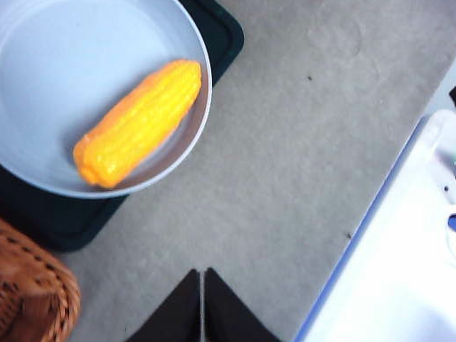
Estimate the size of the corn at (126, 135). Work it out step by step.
Real size ~ 13.9 cm
Edges: (83, 177), (199, 65)
Size in the image = sqrt((199 - 83)**2 + (177 - 65)**2) = 161 px
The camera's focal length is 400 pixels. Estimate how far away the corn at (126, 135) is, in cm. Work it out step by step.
Distance = focal length * real size / size in the image = 400 * 13.9 / 161 = 34.5 cm
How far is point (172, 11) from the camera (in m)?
0.362
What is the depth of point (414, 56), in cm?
46.0
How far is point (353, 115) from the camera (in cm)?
43.0
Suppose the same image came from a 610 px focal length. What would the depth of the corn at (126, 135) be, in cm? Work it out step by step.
Distance = focal length * real size / size in the image = 610 * 13.9 / 161 = 52.7 cm
